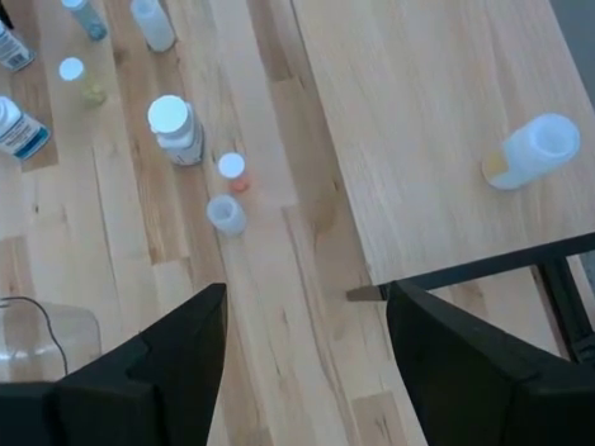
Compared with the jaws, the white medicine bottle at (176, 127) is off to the left.
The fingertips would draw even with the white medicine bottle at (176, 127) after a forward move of 30.9 centimetres.
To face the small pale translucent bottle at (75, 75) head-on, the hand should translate 21.7 centimetres to the left and 5.7 centimetres up.
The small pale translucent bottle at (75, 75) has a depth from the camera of 43.6 centimetres.
